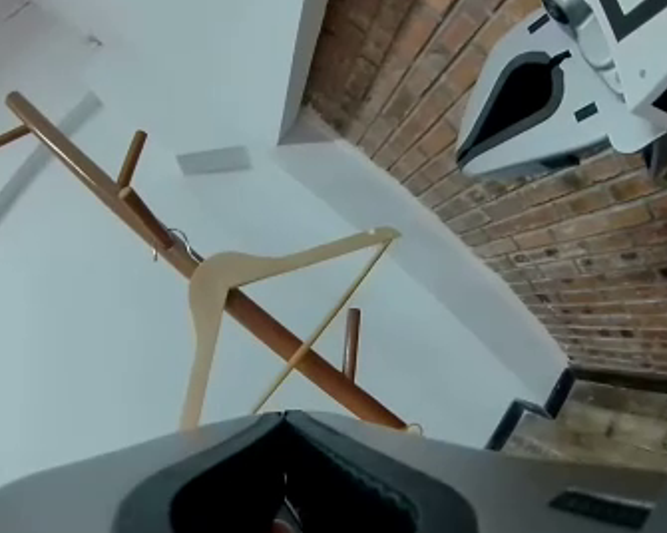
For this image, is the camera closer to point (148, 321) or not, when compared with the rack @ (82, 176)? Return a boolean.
false
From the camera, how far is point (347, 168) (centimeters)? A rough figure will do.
89 cm
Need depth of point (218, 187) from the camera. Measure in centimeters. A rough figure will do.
92 cm
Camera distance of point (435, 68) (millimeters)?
526 mm
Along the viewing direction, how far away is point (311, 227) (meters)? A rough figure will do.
0.98 m
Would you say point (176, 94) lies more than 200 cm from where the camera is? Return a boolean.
false
